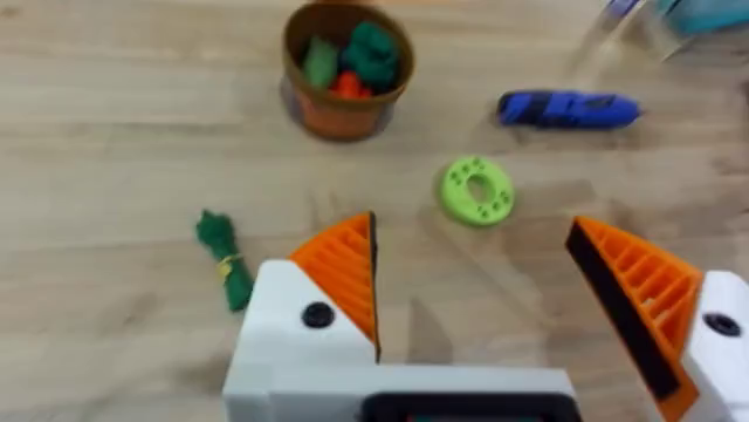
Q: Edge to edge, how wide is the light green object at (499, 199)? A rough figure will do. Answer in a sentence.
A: The width of the light green object at (499, 199) is 9 cm.
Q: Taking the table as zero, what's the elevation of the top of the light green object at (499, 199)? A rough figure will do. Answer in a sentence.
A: Measured up from the table, the highest point of the light green object at (499, 199) is at 2 cm.
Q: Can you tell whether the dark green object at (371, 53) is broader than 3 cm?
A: yes
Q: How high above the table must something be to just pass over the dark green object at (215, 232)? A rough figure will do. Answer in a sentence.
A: The top of the dark green object at (215, 232) is 3 cm above the table.
